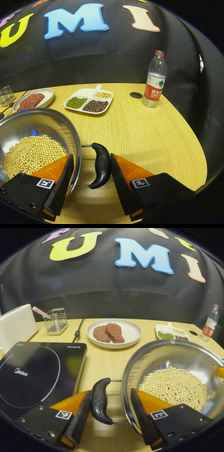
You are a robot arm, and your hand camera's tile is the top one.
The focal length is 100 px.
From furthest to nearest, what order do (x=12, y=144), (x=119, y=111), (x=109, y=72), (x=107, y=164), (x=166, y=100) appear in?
(x=109, y=72) → (x=166, y=100) → (x=119, y=111) → (x=12, y=144) → (x=107, y=164)

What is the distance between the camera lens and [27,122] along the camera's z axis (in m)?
0.19

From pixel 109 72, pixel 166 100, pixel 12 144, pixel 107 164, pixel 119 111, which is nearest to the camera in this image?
pixel 107 164

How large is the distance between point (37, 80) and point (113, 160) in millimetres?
642

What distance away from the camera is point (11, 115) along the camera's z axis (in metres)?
0.16

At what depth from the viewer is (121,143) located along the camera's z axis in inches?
8.87

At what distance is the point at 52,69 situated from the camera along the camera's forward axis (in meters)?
0.44

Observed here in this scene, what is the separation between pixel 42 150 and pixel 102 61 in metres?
0.52

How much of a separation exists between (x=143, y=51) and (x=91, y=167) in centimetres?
61.3

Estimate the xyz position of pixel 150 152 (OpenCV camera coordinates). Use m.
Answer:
(0.095, 0.103, 0.206)

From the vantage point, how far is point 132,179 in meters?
0.08

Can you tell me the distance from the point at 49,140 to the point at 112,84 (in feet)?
1.41

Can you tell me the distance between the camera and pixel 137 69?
509 mm

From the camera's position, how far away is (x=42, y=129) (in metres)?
0.20

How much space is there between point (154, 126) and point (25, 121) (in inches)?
14.30

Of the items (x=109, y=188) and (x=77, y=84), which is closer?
(x=109, y=188)

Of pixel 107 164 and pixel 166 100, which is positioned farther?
pixel 166 100

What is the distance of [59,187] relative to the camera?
0.179 ft

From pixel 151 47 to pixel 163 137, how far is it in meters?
0.52

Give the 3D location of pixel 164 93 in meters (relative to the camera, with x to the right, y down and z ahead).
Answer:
(0.358, -0.139, 0.600)

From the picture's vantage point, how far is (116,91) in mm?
452

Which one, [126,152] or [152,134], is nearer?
[126,152]

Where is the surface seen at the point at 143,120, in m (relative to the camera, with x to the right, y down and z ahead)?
(0.096, 0.030, 0.294)
